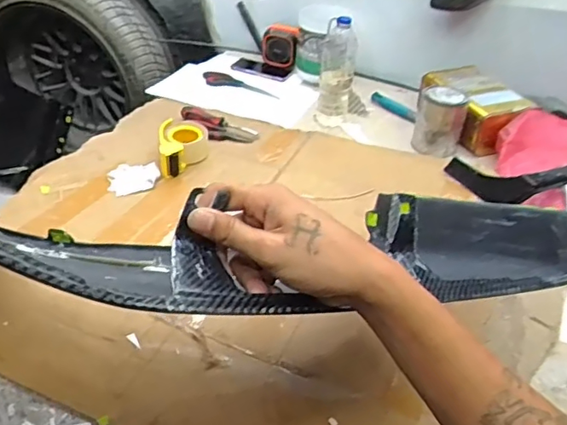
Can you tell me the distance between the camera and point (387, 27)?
1544 mm

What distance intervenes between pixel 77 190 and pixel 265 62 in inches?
30.89

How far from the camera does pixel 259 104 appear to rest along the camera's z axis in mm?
1431

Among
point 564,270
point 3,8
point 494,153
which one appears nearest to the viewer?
point 564,270

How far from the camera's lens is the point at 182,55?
6.017ft

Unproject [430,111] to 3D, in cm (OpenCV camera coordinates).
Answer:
(32.0, -21.9, 119.7)

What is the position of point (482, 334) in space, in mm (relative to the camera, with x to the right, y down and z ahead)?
(304, 186, 840)

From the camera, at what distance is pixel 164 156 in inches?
42.38

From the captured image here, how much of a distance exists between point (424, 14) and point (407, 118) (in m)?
0.30

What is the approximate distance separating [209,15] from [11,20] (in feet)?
2.14

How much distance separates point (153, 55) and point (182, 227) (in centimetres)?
146.9

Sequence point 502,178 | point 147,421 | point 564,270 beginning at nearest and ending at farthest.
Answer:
point 564,270 < point 147,421 < point 502,178

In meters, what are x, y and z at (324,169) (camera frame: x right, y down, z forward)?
(0.082, -0.087, 1.104)

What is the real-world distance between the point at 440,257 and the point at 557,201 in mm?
495

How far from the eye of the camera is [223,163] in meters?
1.14

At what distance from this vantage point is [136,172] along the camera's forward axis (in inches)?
42.74

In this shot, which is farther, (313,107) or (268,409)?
(313,107)

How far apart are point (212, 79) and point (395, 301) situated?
120.5cm

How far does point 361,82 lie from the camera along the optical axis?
1467 mm

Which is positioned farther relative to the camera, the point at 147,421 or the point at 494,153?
the point at 494,153

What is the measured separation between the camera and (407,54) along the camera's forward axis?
1.51 m

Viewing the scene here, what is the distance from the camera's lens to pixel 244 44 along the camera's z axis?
5.500 feet

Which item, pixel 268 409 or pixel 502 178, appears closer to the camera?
pixel 268 409
